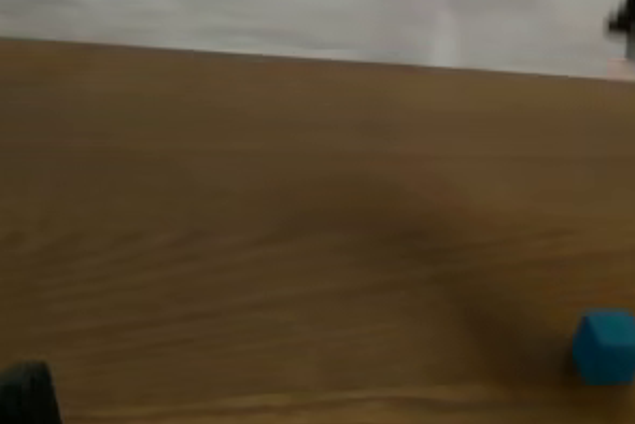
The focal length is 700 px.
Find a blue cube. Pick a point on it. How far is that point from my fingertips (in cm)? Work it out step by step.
Where the fingertips would meet: pixel (386, 413), depth ≈ 9.6 cm
Blue cube: pixel (612, 338), depth ≈ 34.7 cm
Forward = object depth − fingertip depth = 34.7 − 9.6 = 25.1 cm
Right of the fingertips ≈ 11.4 cm
Down from the fingertips ≈ 5.6 cm
Straight-line distance = √(forward² + right² + down²) = √(25.1² + 11.4² + 5.6²) = 28.1 cm
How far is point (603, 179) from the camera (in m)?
0.55
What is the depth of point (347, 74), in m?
0.63
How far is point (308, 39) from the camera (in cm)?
63.6
